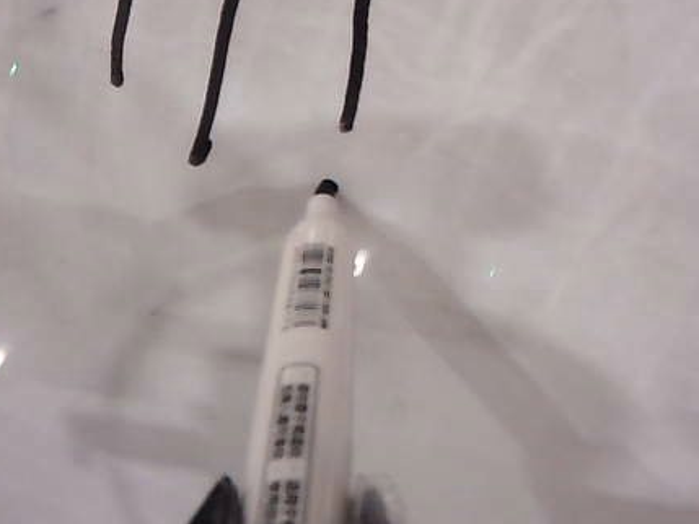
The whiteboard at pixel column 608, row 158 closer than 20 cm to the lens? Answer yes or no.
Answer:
yes
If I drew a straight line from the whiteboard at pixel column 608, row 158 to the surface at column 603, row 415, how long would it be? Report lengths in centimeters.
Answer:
7.1 cm
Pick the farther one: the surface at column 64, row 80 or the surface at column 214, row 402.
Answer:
the surface at column 214, row 402
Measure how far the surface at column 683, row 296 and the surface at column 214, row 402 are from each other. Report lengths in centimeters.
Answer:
13.1 cm
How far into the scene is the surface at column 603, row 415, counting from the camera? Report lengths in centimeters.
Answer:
18.8 cm
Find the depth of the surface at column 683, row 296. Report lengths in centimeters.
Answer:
16.5 cm
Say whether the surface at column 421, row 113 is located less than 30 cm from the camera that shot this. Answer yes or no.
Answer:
yes
